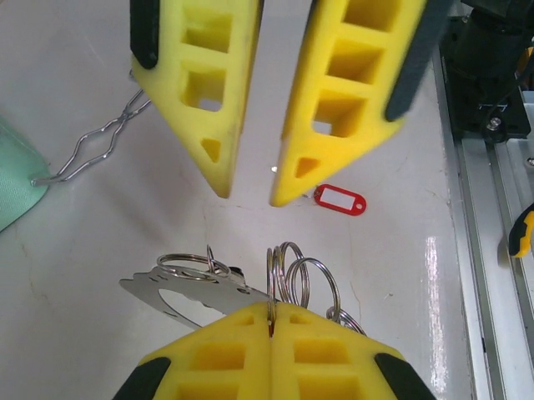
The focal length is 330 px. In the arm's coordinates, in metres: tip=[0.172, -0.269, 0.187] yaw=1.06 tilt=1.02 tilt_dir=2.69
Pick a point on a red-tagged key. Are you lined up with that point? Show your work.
Red-tagged key: pixel (332, 197)
Spot straight below the gripper: (297, 373)
Error right in the picture ≈ 0.041 m
Error up in the picture ≈ 0.144 m
Picture right, in the arm's axes = (cos(yaw), sin(yaw)) = (cos(1.06), sin(1.06)) = (0.489, 0.872)
Picture up, in the arm's axes = (-sin(yaw), cos(yaw)) = (-0.872, 0.489)
Move = error right × picture right + error up × picture up = 0.041 × (0.489, 0.872) + 0.144 × (-0.872, 0.489) = (-0.106, 0.106) m
Goal = tip + move = (0.172, -0.269) + (-0.106, 0.106) = (0.066, -0.163) m
Distance to move = √((-0.106)² + 0.106²) = 0.150 m
Lined up (within 0.02 m)? 0.150 ≥ 0.02, so no
